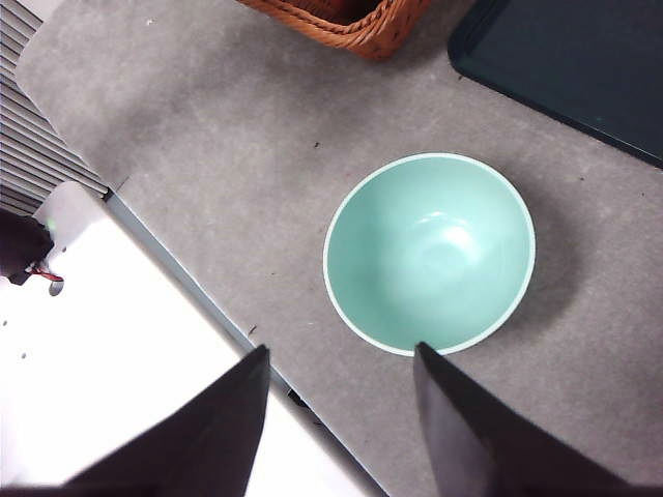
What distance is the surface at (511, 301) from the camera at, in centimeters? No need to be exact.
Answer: 24 cm
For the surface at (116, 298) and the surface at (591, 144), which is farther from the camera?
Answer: the surface at (116, 298)
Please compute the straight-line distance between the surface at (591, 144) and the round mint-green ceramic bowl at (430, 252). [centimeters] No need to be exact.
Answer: 12 cm
